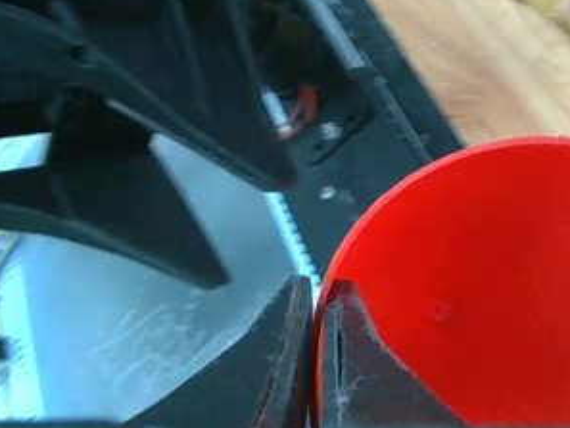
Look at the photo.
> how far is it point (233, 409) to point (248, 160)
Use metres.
About 0.175 m apart.
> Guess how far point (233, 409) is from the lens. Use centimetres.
Looks like 8.4 cm.
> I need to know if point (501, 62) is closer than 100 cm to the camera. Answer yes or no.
Yes
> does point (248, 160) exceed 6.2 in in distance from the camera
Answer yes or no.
Yes
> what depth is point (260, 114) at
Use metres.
About 0.268 m from the camera.
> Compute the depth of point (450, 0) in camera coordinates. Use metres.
About 0.562 m.
